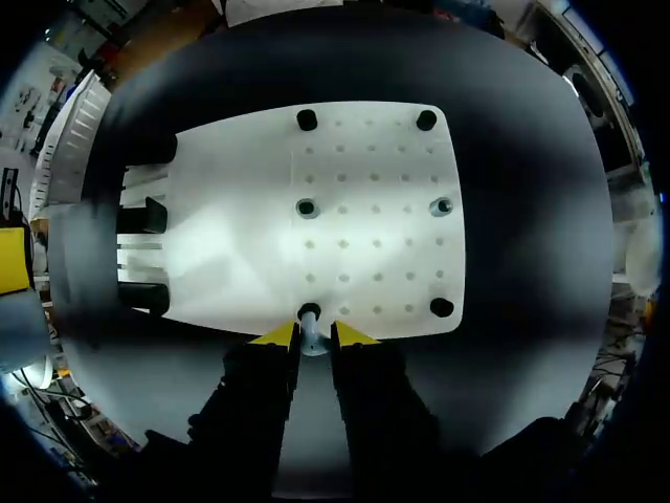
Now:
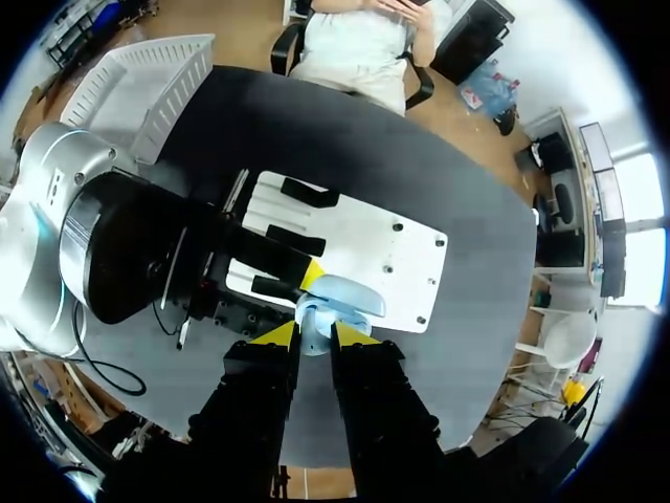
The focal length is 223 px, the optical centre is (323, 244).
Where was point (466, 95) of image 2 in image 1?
[440, 18]
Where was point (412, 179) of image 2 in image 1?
[328, 54]
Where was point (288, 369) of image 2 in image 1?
on the gripper
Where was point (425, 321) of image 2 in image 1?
[453, 307]
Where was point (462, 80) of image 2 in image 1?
[429, 6]
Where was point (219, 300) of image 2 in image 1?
moved
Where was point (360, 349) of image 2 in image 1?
on the gripper
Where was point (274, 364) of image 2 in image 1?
on the gripper
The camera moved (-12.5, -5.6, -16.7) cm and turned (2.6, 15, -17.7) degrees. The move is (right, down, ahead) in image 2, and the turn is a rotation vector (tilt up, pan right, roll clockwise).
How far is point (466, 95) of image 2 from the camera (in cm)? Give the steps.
Same point in image 1: (440, 18)
Lens distortion: too large to triangulate
Depth: about 126.9 cm
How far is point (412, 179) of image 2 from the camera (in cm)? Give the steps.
Same point in image 1: (328, 54)
Lens distortion: too large to triangulate
Depth: about 32.1 cm
